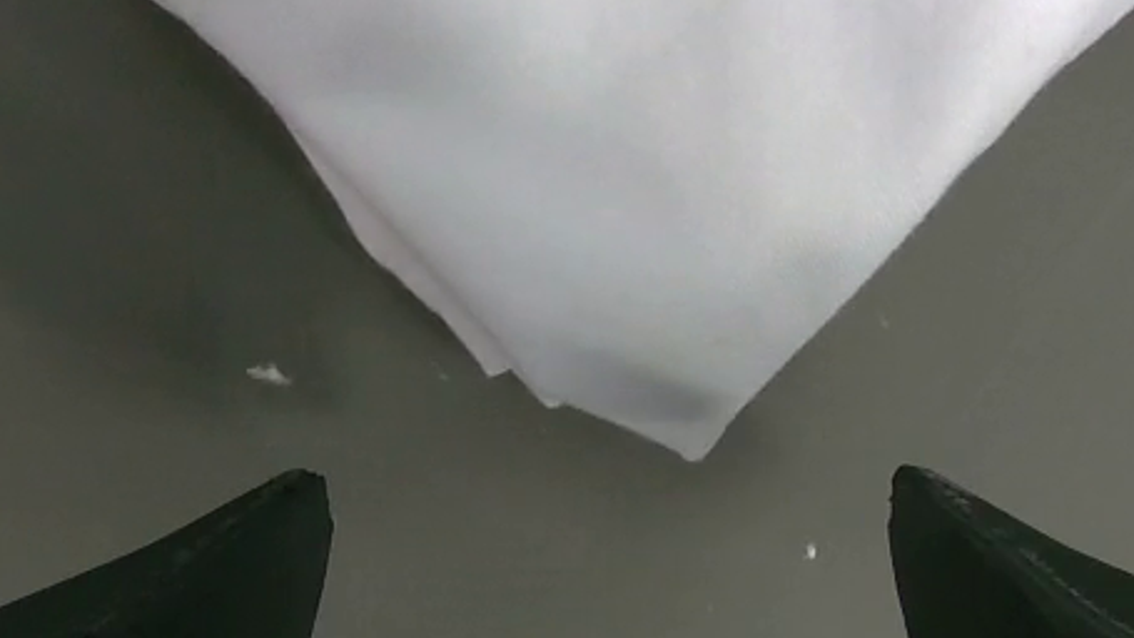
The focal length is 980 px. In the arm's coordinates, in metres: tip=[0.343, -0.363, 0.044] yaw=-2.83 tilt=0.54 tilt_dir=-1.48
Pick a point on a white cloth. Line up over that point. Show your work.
White cloth: pixel (631, 51)
Where the gripper would land: (587, 432)
Gap right in the picture: about 0.006 m
Gap up in the picture: about 0.065 m
Picture right, in the arm's axes = (cos(yaw), sin(yaw)) = (cos(-2.83), sin(-2.83)) = (-0.952, -0.307)
Picture up, in the arm's axes = (-sin(yaw), cos(yaw)) = (0.307, -0.952)
Move = gap right * picture right + gap up * picture up = 0.006 * (-0.952, -0.307) + 0.065 * (0.307, -0.952) = (0.014, -0.064) m
New position = tip + move = (0.343, -0.363) + (0.014, -0.064) = (0.357, -0.427) m
Distance to move = sqrt(0.014^2 + (-0.064)^2) = 0.066 m
Lined up to begin with (within 0.02 m)? 0.066 >= 0.02, so no
